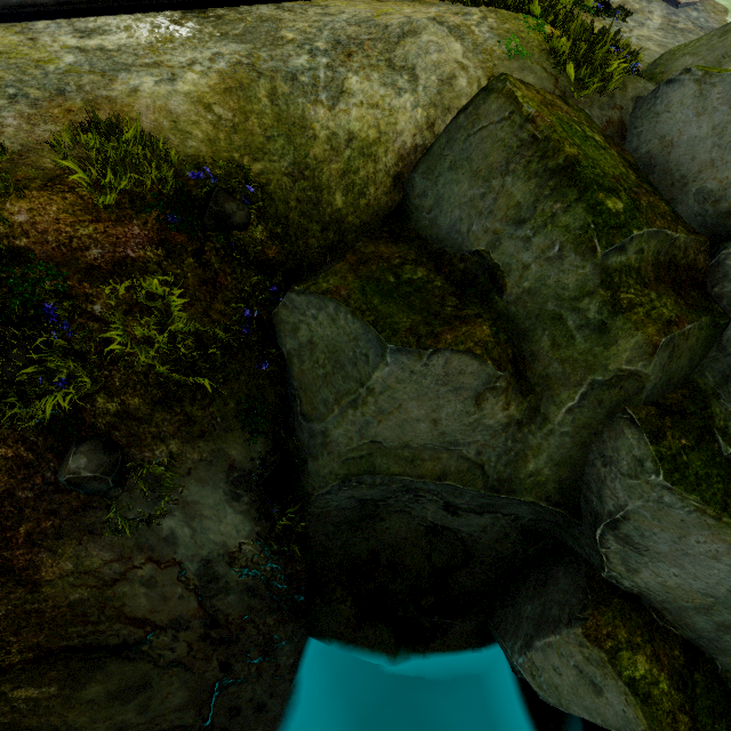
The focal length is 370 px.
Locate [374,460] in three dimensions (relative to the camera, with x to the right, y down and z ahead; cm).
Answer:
(13, 147, 564)

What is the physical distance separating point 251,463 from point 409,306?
3.49 metres

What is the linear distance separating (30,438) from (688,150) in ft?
29.7

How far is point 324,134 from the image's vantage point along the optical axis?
5.82 metres

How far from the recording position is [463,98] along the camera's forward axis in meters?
5.91

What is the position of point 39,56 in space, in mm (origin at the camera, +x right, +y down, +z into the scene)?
(-4600, -4359, 5156)

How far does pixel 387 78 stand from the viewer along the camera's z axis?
5.94m

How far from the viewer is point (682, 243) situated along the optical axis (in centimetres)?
454

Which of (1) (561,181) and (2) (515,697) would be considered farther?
(2) (515,697)

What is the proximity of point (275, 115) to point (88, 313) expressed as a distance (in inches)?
157

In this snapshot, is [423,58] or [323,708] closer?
[423,58]

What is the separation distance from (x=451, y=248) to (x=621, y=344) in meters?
2.50

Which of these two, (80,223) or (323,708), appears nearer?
(80,223)

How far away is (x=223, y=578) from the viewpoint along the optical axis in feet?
18.6

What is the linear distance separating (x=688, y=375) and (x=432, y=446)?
10.9 feet

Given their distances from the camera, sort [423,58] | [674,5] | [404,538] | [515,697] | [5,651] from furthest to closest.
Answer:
[674,5], [515,697], [404,538], [423,58], [5,651]

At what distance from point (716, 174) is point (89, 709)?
35.6 ft

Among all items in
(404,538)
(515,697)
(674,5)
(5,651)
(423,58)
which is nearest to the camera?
(5,651)

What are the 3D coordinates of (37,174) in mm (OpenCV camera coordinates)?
(-3755, -2188, 4180)

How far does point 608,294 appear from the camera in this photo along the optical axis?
4238 millimetres

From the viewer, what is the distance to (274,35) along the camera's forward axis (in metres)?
6.23

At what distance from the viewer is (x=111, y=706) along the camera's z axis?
507cm

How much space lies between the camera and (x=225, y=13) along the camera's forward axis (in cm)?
661
